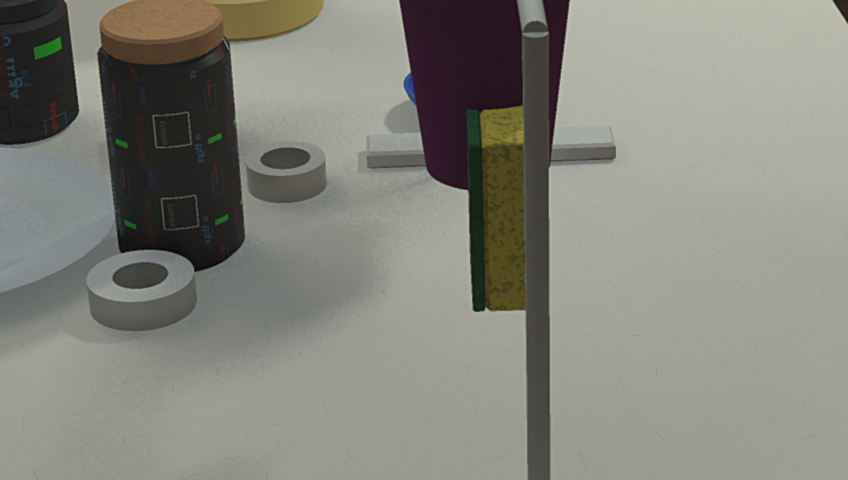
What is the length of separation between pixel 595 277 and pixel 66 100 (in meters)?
0.405

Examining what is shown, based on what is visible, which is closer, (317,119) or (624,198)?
(624,198)

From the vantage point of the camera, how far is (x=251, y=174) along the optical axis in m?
1.345

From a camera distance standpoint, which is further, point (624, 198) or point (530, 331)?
point (624, 198)

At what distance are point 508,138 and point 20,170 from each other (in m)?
0.511

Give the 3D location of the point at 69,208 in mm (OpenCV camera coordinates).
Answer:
(-219, -19, 1323)

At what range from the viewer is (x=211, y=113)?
122.3 cm

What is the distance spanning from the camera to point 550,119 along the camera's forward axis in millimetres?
1003

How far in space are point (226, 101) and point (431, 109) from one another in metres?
0.267

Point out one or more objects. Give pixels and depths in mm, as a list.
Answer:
- sponge (496, 209): 961 mm

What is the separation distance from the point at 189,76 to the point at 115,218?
11.6cm

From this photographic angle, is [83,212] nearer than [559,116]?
Yes

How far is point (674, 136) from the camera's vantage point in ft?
4.628

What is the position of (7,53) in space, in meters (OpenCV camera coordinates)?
(-0.271, -0.121, 1.395)

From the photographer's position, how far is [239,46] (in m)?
1.570

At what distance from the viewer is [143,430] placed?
1.115m

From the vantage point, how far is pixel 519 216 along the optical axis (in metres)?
0.962

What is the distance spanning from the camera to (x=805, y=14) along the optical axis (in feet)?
5.217
